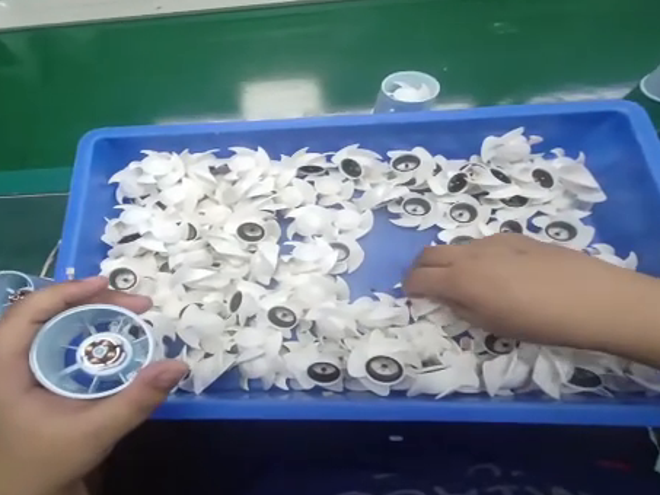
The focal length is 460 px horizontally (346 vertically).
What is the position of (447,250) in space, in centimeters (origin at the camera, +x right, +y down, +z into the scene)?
(7.5, 0.2, 32.3)

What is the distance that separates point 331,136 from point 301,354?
0.786ft

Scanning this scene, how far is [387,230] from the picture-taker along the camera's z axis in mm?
419

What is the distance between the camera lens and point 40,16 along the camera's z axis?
545 mm

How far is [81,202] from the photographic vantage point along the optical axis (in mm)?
339

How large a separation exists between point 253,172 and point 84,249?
0.159 meters

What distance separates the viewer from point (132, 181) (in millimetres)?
372

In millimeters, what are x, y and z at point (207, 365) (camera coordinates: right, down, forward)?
(-91, 114, 329)

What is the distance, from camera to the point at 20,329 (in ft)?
0.582

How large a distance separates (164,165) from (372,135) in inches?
7.14

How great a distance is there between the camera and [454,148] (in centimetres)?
44.4

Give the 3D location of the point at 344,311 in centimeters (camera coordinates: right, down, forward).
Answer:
(0.8, 6.1, 34.1)

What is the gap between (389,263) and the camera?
421 millimetres

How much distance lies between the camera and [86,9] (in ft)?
1.807

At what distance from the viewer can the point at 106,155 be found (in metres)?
0.374
